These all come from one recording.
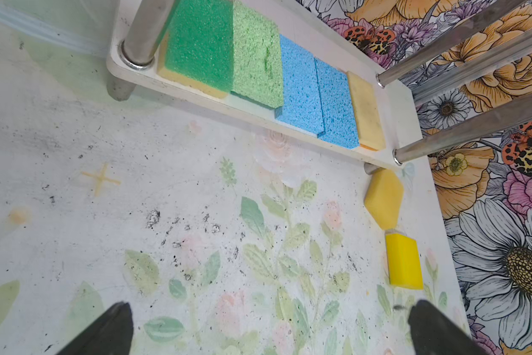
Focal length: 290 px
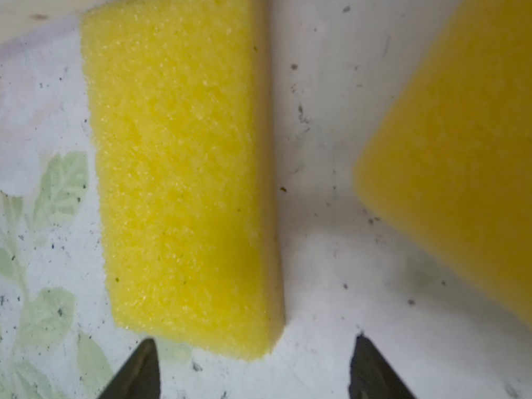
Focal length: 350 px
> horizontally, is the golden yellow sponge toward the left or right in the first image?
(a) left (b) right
b
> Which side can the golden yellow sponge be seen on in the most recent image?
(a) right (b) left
b
